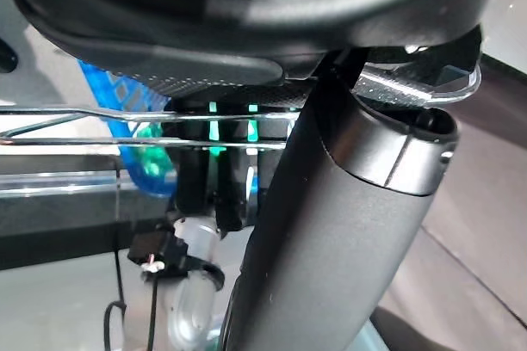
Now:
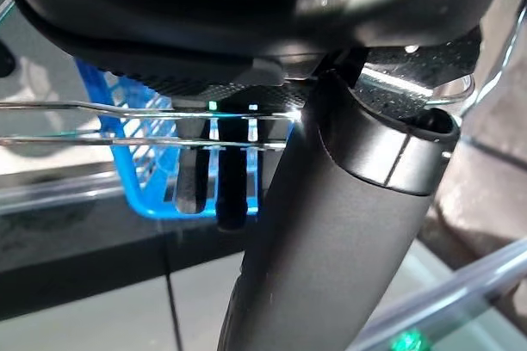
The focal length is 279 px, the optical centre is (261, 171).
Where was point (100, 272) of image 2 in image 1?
[59, 246]
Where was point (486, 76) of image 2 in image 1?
hidden
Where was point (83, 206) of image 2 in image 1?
[57, 196]
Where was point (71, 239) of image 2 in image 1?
[40, 220]
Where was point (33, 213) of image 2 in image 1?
[13, 198]
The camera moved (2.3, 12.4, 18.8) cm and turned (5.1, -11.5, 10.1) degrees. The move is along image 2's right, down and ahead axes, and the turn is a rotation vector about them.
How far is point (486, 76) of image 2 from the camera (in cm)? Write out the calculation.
In image 1: hidden, so can't triangulate
Depth ≈ 77.9 cm
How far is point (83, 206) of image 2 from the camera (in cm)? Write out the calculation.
In image 1: (57, 196)
Lens distortion: small
Without the rotation = (57, 196) rotated by (-5.1, 11.5, -10.1) degrees = (139, 245)
Disparity in x = 139 - 83 = 56 px
Pixels from centre = 139 - 261 = -122 px
Depth = (focal length * move right - pixels from centre * move ahead) / disparity = (279 * 2.3 - (-122) * 18.8) / 56 = (641.7 - (-2293.6)) / 56 = 2935.3 / 56 = 52.4 cm
